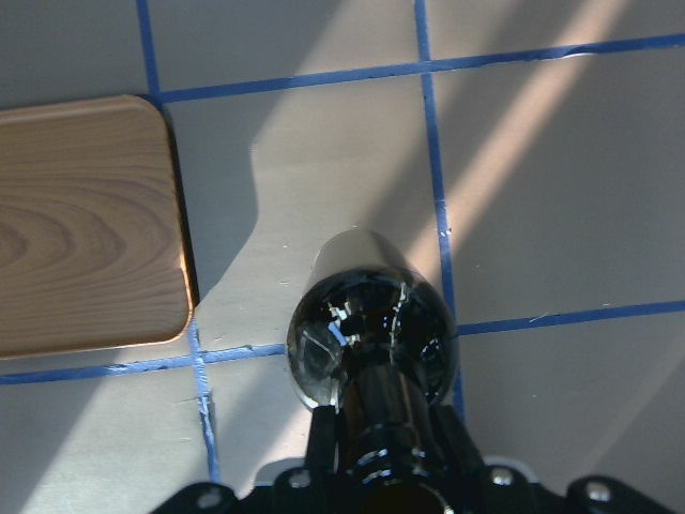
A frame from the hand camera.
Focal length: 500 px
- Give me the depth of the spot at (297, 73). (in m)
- 0.44 meters.
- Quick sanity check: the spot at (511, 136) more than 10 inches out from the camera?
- Yes.
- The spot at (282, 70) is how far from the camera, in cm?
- 44 centimeters.
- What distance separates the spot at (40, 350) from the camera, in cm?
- 46 centimeters.
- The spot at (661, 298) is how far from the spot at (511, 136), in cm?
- 21 centimeters.
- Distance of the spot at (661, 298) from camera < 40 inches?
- Yes.
